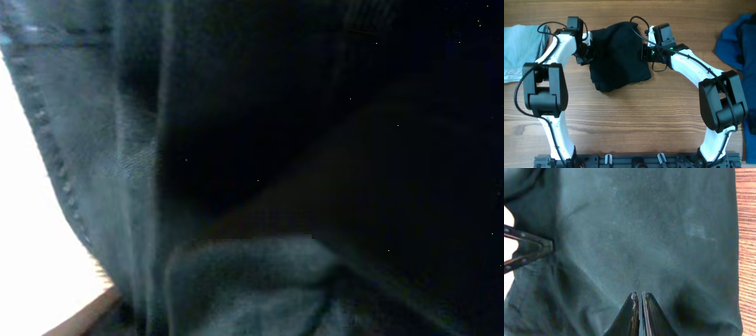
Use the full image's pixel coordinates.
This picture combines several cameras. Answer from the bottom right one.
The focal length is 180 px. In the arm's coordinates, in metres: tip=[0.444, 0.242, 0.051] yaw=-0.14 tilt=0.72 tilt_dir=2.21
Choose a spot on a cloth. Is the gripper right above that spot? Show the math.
Cloth: at (646, 218)
Going straight down, the gripper lands at: (682, 282)
Gap right in the image ≈ -0.032 m
Gap up in the image ≈ 0.053 m
Image right, in the arm's axes = (cos(yaw), sin(yaw)) = (cos(-0.14), sin(-0.14)) = (0.990, -0.140)
Image up, in the arm's axes = (-sin(yaw), cos(yaw)) = (0.140, 0.990)
Move = gap right * image right + gap up * image up = -0.032 * (0.990, -0.140) + 0.053 * (0.140, 0.990) = (-0.024, 0.057) m
New position = tip + move = (0.444, 0.242) + (-0.024, 0.057) = (0.420, 0.299) m
Distance to move = sqrt((-0.024)^2 + 0.057^2) = 0.062 m
Lined up (within 0.02 m)? 0.062 >= 0.02, so no
